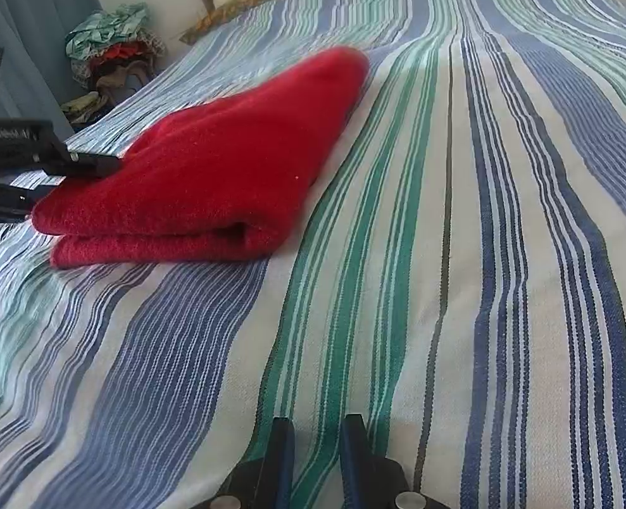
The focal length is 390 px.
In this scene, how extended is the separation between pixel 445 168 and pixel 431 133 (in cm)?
4.5

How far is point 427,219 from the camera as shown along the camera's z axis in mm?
158

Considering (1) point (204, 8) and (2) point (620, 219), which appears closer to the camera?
(2) point (620, 219)

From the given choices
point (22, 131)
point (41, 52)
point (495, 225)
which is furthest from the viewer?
point (41, 52)

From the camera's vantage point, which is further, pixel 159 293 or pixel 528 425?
pixel 159 293

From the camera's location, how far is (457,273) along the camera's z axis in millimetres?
131

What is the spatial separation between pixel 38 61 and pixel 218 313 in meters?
2.296

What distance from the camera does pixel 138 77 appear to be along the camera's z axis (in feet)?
6.322

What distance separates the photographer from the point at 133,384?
13.3 cm

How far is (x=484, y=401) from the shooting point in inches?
3.69

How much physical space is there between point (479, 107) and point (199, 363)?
0.226 metres

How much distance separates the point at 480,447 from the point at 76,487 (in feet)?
0.432

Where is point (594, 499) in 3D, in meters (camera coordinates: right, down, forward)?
(0.069, 0.055, 0.061)

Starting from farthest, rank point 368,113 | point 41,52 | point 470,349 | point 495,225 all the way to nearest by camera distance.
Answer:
point 41,52 → point 368,113 → point 495,225 → point 470,349

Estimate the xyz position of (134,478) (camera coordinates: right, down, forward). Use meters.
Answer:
(-0.059, 0.070, 0.102)

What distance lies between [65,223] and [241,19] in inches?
63.00

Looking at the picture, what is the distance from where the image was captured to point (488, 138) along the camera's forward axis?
195 millimetres

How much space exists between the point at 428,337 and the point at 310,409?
0.043 metres

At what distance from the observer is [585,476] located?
0.067 m

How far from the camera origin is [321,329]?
13.1cm

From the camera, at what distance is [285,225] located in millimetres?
169

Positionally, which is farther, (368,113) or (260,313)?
(368,113)

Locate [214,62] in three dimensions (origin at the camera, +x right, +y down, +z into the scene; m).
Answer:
(-0.327, -0.667, 1.191)
